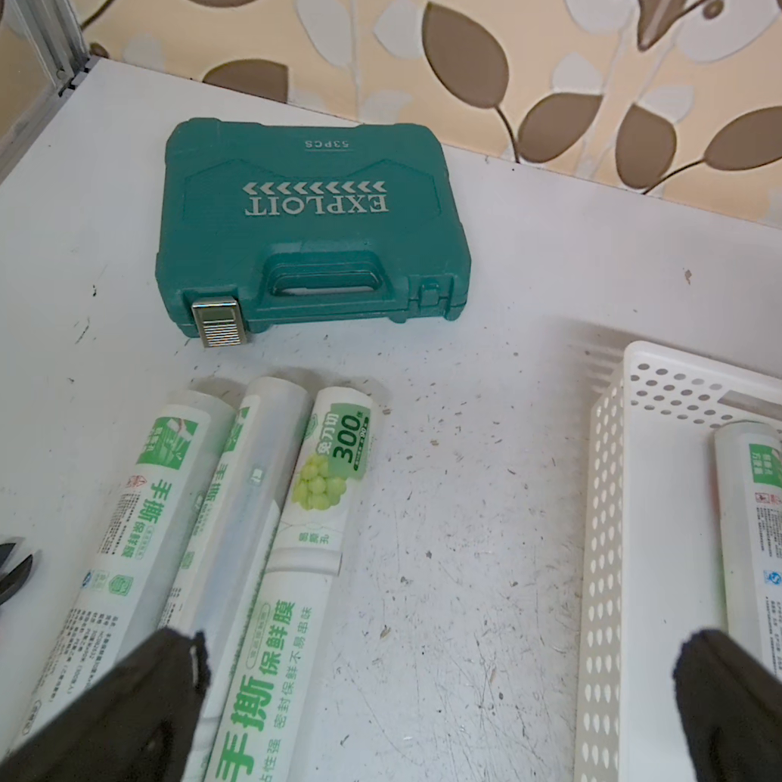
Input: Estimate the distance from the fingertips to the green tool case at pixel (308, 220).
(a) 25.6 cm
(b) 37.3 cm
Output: b
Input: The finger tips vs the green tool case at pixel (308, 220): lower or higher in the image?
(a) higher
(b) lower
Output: b
